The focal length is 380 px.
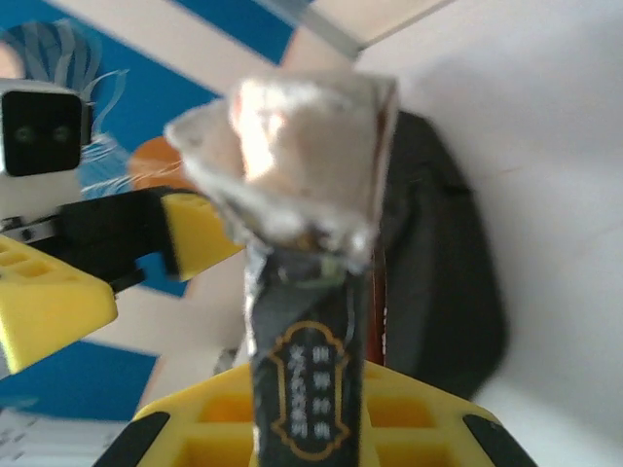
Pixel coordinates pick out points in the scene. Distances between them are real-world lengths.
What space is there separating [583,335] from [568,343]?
0.01m

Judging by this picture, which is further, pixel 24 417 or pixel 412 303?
pixel 24 417

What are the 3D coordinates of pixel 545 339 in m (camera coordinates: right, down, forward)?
(0.181, 0.081, 0.291)

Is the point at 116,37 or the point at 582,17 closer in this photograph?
the point at 582,17

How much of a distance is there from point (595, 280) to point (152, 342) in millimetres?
742

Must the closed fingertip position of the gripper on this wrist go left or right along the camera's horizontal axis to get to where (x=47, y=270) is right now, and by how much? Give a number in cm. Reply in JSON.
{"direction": "left", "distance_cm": 9.8}

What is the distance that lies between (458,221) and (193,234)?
0.774ft

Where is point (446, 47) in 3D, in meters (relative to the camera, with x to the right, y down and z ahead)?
(0.197, -0.268, 0.546)

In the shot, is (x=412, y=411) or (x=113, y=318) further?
(x=113, y=318)

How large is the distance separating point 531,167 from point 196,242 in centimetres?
31.0

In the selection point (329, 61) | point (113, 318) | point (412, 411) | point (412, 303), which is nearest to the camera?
point (412, 411)

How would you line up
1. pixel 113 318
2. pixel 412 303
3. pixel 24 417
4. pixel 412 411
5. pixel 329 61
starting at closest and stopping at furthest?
1. pixel 412 411
2. pixel 113 318
3. pixel 412 303
4. pixel 24 417
5. pixel 329 61

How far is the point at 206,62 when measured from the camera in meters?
0.74

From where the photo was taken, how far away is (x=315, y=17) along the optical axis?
80.1cm

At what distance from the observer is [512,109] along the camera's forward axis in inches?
15.78

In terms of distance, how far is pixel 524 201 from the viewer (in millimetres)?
350

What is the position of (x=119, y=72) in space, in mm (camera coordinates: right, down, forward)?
(-342, -289, 680)

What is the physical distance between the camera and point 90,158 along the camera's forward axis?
67.8cm

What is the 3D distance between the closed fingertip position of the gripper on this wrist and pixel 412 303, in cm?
23.3

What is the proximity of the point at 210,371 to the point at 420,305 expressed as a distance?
0.66 meters

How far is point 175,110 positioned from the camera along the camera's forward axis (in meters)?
0.73

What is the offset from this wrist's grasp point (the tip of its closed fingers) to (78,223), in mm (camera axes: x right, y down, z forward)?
(-129, -39, 115)

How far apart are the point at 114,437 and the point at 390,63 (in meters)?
0.84

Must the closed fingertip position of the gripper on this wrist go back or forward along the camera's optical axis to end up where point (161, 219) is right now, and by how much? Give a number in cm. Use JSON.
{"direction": "forward", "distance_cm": 15.4}

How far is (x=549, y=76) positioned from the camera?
0.38m

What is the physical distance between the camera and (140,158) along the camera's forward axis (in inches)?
28.08

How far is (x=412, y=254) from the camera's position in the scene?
32.8cm
